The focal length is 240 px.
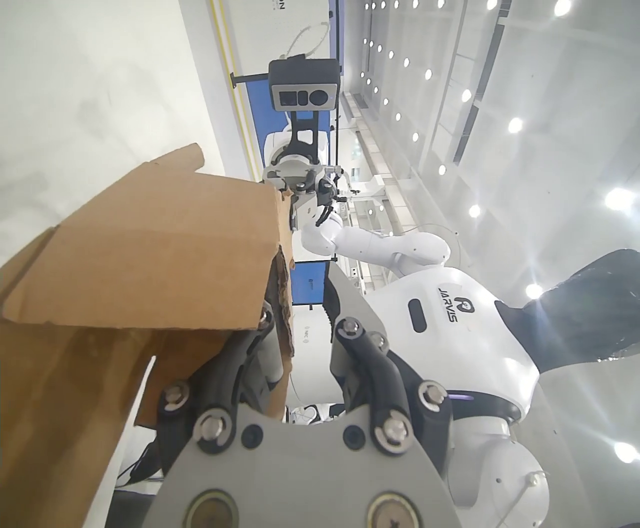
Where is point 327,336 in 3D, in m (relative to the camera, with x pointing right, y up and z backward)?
(0.046, -0.144, -0.506)

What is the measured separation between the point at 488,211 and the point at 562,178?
1.271 metres

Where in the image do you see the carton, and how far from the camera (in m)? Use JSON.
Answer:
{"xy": [149, 254], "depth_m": 0.072}

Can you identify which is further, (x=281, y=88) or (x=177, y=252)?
(x=281, y=88)

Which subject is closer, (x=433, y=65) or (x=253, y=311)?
(x=253, y=311)

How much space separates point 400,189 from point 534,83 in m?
3.257

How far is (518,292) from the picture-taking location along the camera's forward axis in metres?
3.982

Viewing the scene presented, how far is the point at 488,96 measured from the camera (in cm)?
401.1

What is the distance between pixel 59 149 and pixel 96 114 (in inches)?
3.11

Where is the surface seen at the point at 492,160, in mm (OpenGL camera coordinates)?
(3426, 1974, -4195)

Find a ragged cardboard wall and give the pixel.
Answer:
(281, 299)

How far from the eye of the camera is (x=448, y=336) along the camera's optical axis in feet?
1.243

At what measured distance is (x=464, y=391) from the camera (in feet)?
1.166

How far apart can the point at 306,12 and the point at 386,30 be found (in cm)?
570.9

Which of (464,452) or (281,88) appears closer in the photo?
(281,88)

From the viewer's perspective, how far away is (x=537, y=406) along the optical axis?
351.1 centimetres

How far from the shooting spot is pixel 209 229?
0.083 meters

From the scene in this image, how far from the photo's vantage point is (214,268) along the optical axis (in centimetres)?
7.4

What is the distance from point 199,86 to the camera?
21.62 inches
